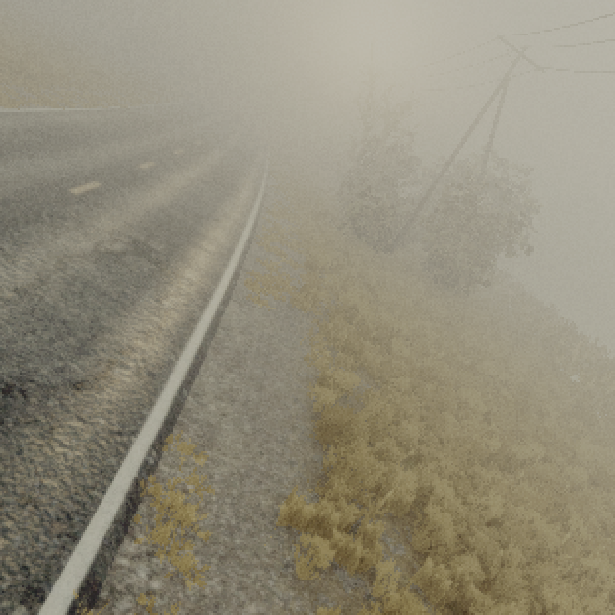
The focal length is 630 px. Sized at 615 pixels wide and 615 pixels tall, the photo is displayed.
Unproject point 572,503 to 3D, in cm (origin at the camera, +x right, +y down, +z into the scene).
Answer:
(514, 373, 1206)

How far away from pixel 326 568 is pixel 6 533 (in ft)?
10.6

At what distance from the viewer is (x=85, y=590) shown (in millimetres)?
5762

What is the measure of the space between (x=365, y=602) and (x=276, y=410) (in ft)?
11.8

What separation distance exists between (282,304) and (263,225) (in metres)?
7.19

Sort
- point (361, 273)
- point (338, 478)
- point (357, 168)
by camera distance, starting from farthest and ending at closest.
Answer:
point (357, 168), point (361, 273), point (338, 478)

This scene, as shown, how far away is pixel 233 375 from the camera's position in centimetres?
1074

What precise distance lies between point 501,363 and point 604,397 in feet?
18.2

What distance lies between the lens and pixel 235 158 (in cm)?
3353

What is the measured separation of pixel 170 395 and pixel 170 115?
30.9 meters

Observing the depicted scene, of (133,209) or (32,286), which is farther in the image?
(133,209)

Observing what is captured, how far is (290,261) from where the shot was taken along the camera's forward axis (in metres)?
19.3

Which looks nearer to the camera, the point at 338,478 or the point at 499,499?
the point at 338,478

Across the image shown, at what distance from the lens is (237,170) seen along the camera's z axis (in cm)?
3009

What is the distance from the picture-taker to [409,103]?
30.4m

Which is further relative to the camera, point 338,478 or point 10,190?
point 10,190

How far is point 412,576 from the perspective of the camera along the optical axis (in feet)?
26.2

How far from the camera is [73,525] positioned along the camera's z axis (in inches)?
245

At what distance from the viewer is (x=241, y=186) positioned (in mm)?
26661

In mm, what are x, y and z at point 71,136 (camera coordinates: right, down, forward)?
(-6637, -5085, 19337)

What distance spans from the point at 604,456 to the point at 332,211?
777 inches

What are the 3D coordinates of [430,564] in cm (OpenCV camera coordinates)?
(156, 305, 803)

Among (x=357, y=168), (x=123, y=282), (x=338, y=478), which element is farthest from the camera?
(x=357, y=168)
